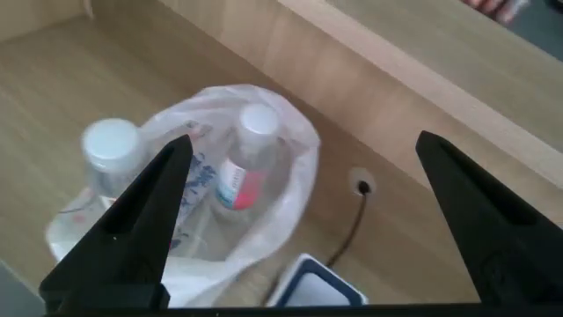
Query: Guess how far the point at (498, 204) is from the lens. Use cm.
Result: Roughly 8.2 cm.
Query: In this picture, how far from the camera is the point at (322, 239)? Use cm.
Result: Roughly 42.5 cm from the viewpoint.
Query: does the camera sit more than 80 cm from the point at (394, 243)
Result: no
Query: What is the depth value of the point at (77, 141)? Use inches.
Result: It's 14.4 in away.
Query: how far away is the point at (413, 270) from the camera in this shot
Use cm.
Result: Its depth is about 41.8 cm.
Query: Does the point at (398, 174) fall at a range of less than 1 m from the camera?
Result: yes
